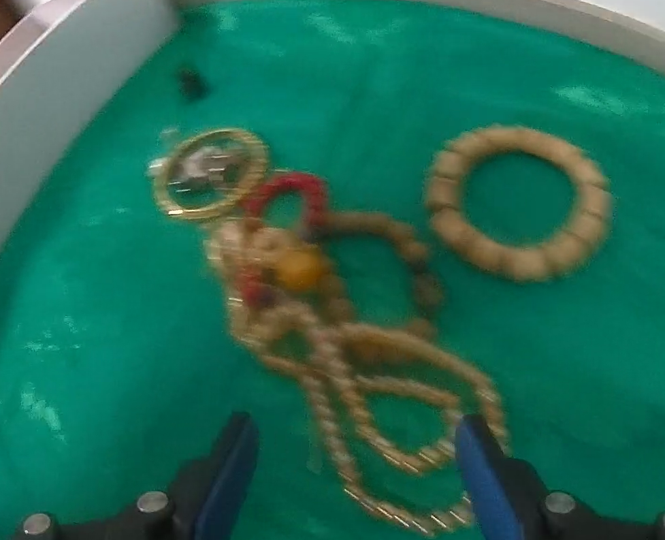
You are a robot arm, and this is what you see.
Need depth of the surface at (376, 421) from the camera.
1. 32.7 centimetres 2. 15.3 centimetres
2
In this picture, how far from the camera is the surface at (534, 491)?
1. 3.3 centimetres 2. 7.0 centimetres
2
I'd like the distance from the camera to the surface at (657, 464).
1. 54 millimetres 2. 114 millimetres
2
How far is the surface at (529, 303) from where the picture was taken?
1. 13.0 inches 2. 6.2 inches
2
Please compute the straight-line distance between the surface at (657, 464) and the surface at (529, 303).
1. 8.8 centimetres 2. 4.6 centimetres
1
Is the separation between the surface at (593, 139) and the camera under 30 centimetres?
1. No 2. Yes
2
